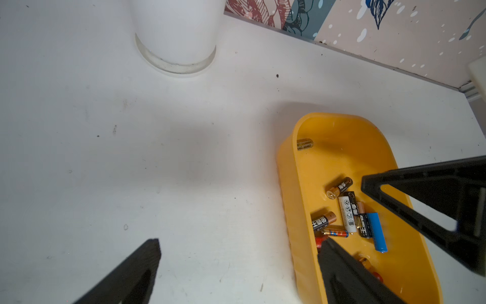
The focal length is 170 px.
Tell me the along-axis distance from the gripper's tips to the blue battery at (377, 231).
~108 millimeters.
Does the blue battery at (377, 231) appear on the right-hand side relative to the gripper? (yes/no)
Yes.
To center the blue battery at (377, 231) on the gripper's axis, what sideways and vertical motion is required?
199 millimeters to the right; 124 millimeters down.
